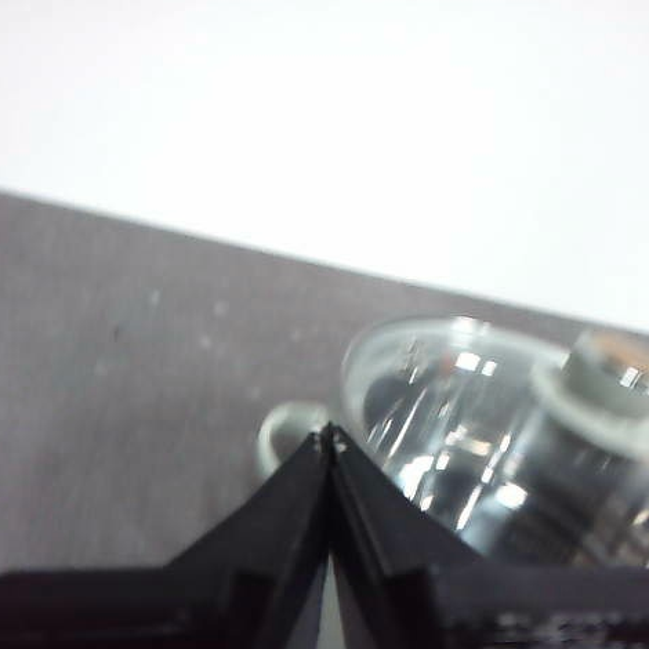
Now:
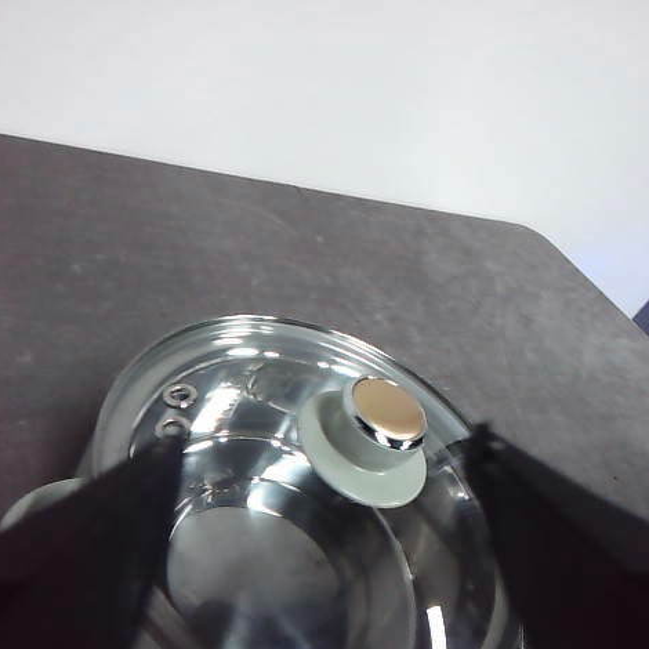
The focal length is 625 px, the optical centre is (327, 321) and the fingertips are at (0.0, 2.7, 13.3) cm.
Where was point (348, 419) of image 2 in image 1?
[589, 369]
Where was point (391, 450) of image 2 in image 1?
[637, 395]
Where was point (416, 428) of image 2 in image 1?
out of view
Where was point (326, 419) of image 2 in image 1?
[563, 378]
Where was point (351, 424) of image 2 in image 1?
[592, 374]
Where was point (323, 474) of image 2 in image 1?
[565, 420]
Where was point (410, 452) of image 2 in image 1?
out of view
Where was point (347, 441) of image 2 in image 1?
[588, 388]
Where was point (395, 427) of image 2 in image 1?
[641, 374]
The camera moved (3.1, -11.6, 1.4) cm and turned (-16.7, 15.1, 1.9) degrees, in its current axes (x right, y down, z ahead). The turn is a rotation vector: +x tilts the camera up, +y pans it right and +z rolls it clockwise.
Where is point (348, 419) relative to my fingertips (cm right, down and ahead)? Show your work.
Same point in image 1: (589, 369)
Lens distortion: small
Corrected for the turn = (589, 369) rotated by (16.7, -15.1, -1.9) degrees = (412, 181)
Shift in y = 181 − 419 = -238 px
Pixels from centre = 181 − 321 = -140 px
Depth = (focal length × move down − pixels from centre × move ahead) / shift = (625 × (-11.6) − (-140) × 1.4) / (-238) = (-7250 − (-196)) / (-238) = -7054 / (-238) = 29.6 cm
Right of the camera = (x − centre x) × depth / focal length = (348 − 327) × 29.6 / 625 = 1.0 cm
Down from the camera = (y − centre y) × depth / focal length = (419 − 321) × 29.6 / 625 = 4.6 cm
From the fingertips = (right, down, depth) − fingertips = (1.0, 4.6, 29.6) − (0.0, 2.7, 13.3) = (1.0, 1.9, 16.3) cm
Is that point where the fingertips would close? no
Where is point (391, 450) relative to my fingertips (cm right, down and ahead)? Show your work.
Same point in image 1: (637, 395)
Lens distortion: small
Corrected for the turn = (637, 395) rotated by (16.7, -15.1, -1.9) degrees = (452, 205)
Shift in y = 205 − 450 = -245 px
Pixels from centre = 205 − 321 = -116 px
Depth = (focal length × move down − pixels from centre × move ahead) / shift = (625 × (-11.6) − (-116) × 1.4) / (-245) = (-7250 − (-162.4)) / (-245) = -7087.6 / (-245) = 28.9 cm
Right of the camera = (x − centre x) × depth / focal length = (391 − 327) × 28.9 / 625 = 3.0 cm
Down from the camera = (y − centre y) × depth / focal length = (450 − 321) × 28.9 / 625 = 6.0 cm
From the fingertips = (right, down, depth) − fingertips = (3.0, 6.0, 28.9) − (0.0, 2.7, 13.3) = (3.0, 3.3, 15.6) cm
Is that point where the fingertips would close? no
